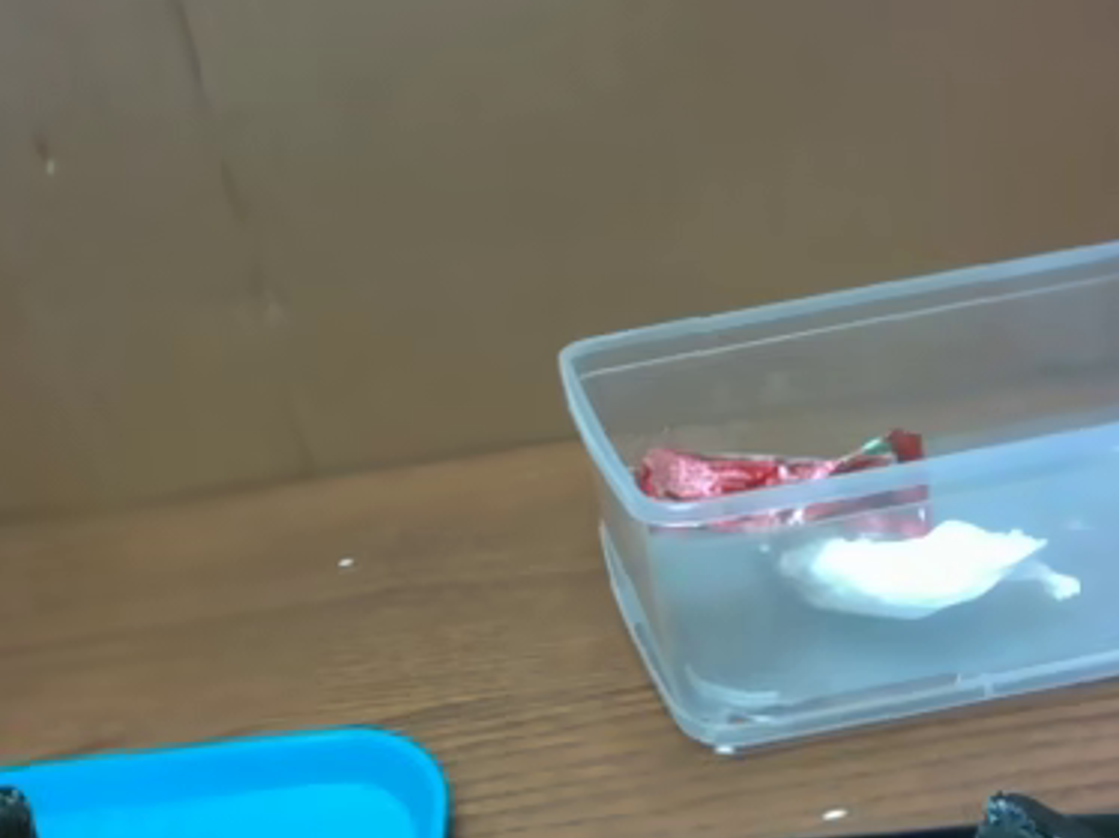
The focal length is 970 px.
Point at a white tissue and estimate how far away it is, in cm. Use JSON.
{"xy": [884, 579], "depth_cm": 33.2}
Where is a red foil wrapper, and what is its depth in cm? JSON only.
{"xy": [677, 477], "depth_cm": 39.2}
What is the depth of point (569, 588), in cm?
47.4
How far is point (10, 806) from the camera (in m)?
0.090
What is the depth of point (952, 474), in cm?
31.1
